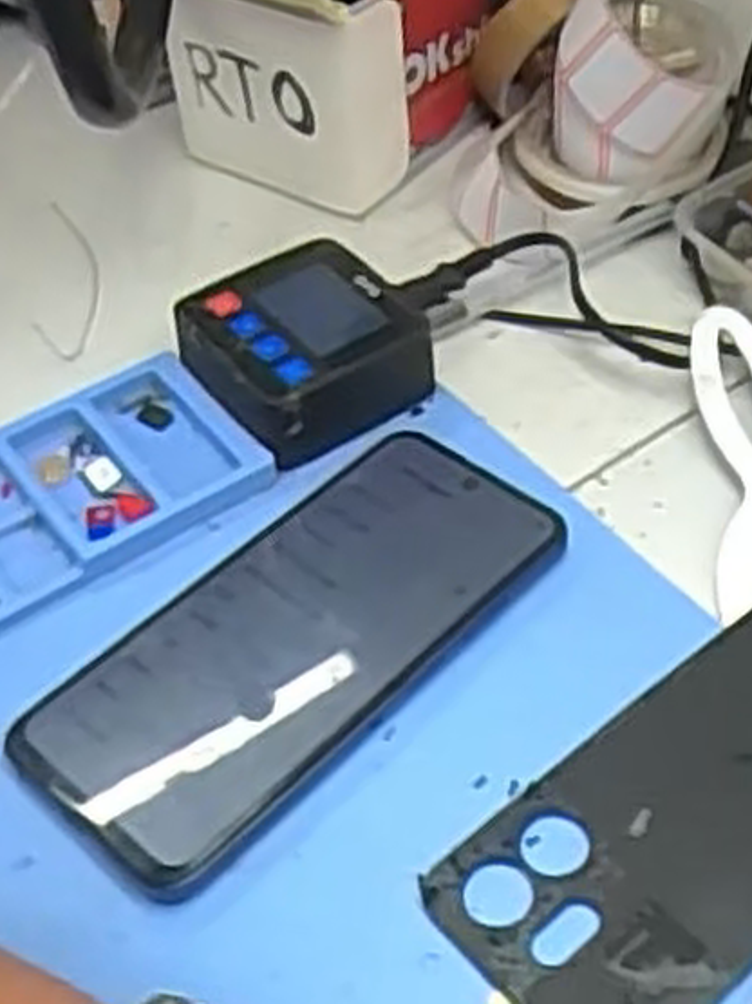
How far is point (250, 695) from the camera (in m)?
0.415
